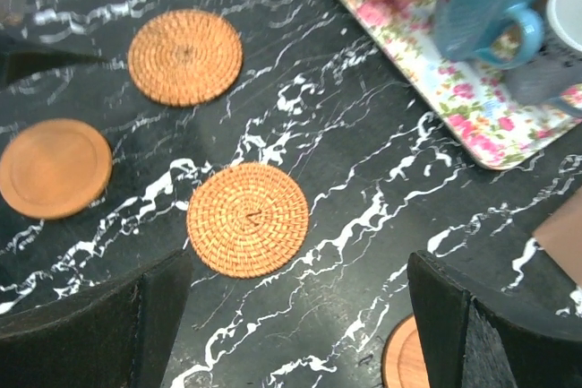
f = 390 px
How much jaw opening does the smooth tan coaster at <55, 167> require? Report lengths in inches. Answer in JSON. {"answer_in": 3.5}
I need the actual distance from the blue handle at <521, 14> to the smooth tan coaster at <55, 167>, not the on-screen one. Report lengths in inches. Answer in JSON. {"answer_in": 15.4}
